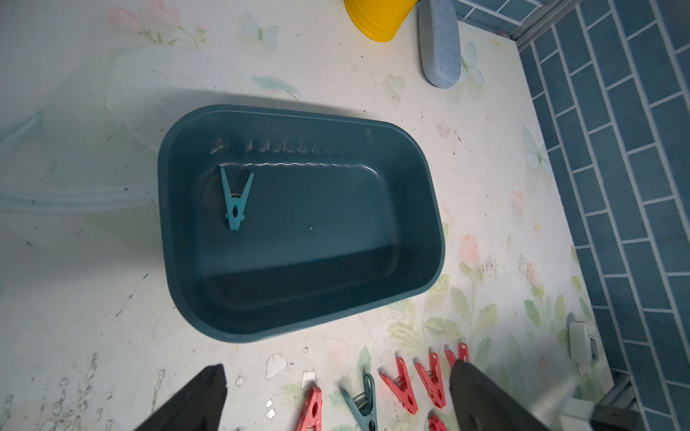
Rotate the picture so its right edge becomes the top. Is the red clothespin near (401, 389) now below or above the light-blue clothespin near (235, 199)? above
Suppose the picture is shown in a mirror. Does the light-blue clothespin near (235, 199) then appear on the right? yes
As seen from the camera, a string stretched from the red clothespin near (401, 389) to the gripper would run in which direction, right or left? left
